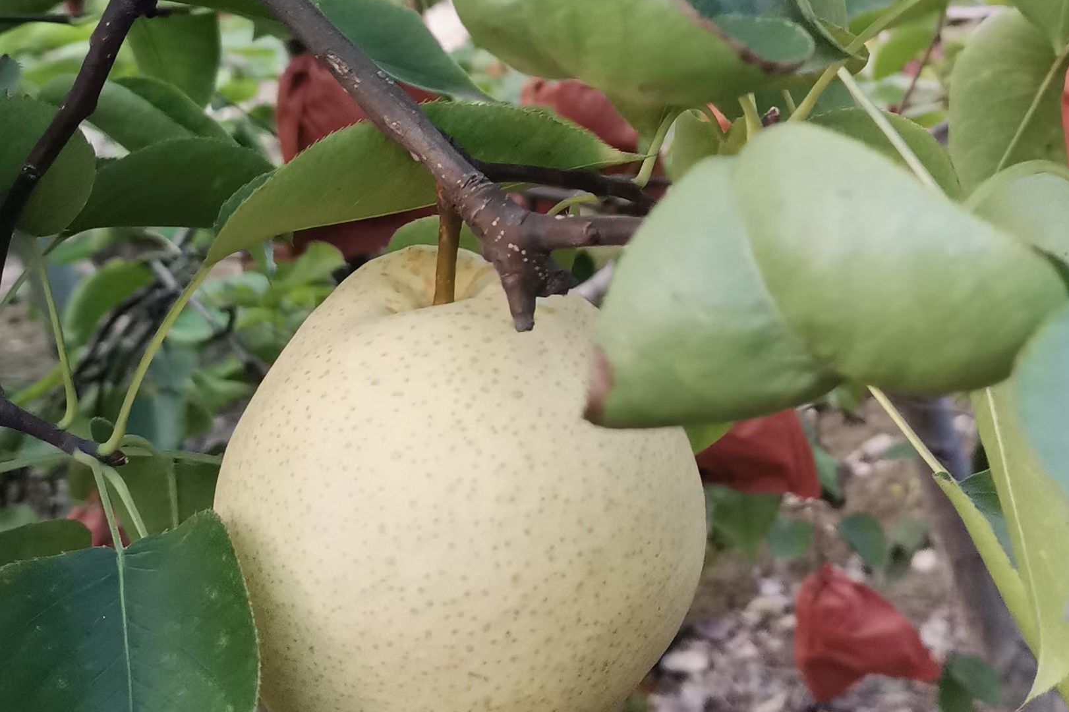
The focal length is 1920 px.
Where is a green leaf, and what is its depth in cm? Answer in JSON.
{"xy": [808, 286], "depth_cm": 33.0}
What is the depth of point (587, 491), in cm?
47.2
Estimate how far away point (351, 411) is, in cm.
47.9
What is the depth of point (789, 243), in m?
0.334
